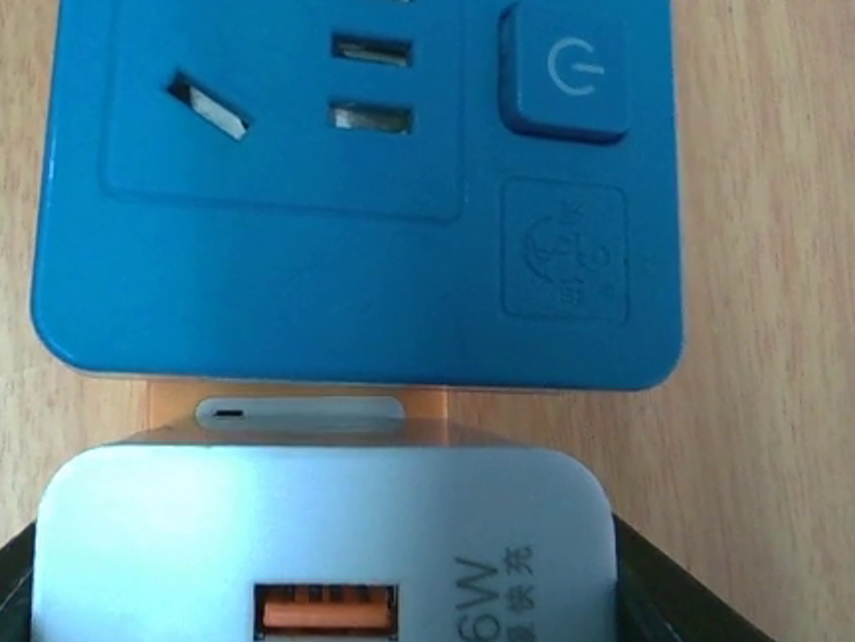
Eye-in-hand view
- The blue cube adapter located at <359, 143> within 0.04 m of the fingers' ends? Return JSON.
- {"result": false}
